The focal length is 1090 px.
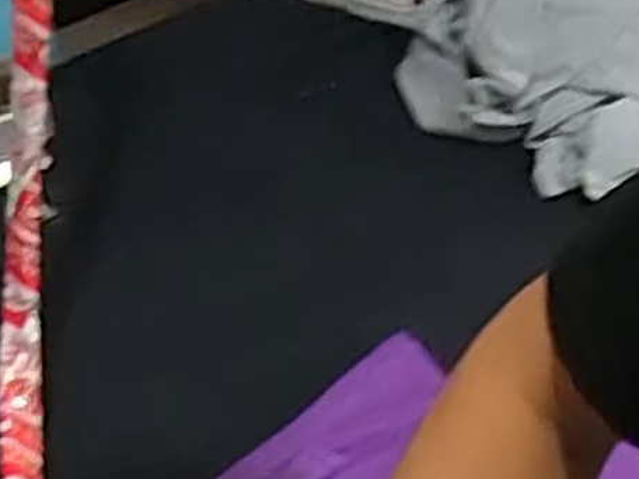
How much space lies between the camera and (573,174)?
1059 mm

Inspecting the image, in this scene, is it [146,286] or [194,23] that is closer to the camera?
[146,286]

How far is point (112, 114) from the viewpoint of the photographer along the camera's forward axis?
1252 mm

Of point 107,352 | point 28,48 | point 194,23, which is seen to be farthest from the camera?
point 194,23

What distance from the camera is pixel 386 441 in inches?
30.49

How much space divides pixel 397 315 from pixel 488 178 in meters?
0.17

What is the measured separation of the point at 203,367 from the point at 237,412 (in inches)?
2.18

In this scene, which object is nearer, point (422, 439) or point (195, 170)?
point (422, 439)

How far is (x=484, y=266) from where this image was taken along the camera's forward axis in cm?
107.4

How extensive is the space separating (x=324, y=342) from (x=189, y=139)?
1.052 ft

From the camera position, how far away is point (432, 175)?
111.9cm

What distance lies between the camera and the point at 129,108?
126.4 centimetres

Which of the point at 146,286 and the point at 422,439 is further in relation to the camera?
the point at 146,286

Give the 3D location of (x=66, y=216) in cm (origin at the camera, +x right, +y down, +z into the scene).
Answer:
(-24.7, -2.2, 105.4)

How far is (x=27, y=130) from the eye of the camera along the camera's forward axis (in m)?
0.75

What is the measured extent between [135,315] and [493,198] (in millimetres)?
376

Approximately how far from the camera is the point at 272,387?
1.06m

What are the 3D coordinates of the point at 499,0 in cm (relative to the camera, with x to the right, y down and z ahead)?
(19.0, -25.2, 116.4)

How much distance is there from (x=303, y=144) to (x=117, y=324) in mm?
327

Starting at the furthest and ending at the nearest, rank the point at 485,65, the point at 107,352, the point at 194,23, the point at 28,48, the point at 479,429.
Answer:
1. the point at 194,23
2. the point at 485,65
3. the point at 107,352
4. the point at 28,48
5. the point at 479,429

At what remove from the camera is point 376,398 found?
0.80m

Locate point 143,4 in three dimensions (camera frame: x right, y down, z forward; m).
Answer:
(-0.230, -0.306, 1.422)

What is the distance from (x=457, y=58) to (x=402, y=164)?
0.14m
